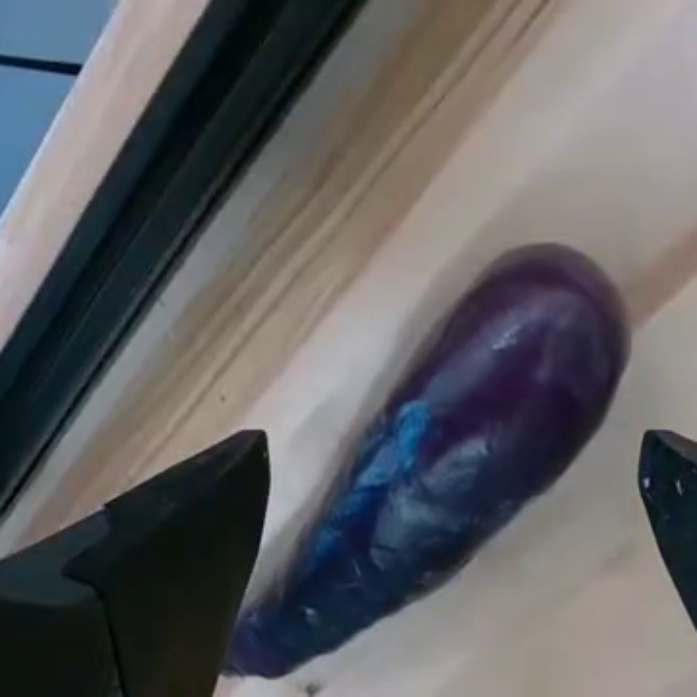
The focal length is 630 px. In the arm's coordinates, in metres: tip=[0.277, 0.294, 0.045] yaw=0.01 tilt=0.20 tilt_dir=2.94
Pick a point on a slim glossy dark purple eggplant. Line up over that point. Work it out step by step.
Slim glossy dark purple eggplant: pixel (448, 475)
Going straight down, the gripper lands at: (472, 424)
Error right in the image ≈ -0.004 m
Error up in the image ≈ -0.012 m
Image right, in the arm's axes = (cos(yaw), sin(yaw)) = (cos(0.01), sin(0.01)) = (1.000, 0.010)
Image up, in the arm's axes = (-sin(yaw), cos(yaw)) = (-0.010, 1.000)
Move = error right × image right + error up × image up = -0.004 × (1.000, 0.010) + (-0.012) × (-0.010, 1.000) = (-0.004, -0.012) m
Goal = tip + move = (0.277, 0.294) + (-0.004, -0.012) = (0.273, 0.282) m
Length of the move = √((-0.004)² + (-0.012)²) = 0.013 m
Lined up already (within 0.02 m)? 0.013 < 0.02, so yes
